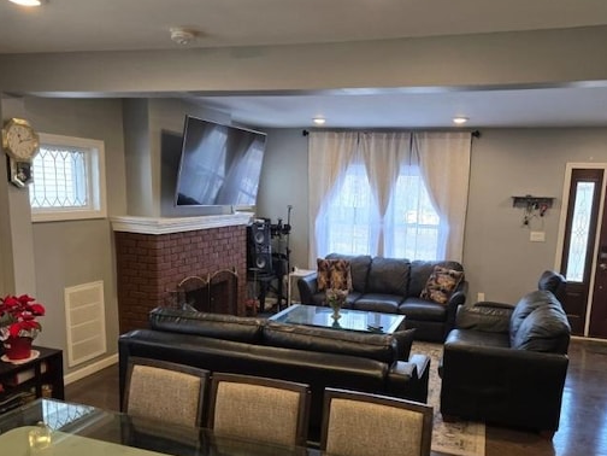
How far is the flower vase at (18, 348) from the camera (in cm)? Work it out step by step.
Opposite edges: (4, 348), (32, 348)
Actual span ≈ 17.9 cm
Apparent span = 32 − 4 = 28 px
Focal length ≈ 490 px
Depth = focal length × actual span ÷ apparent span = 490 × 17.9 ÷ 28 = 313.2 cm
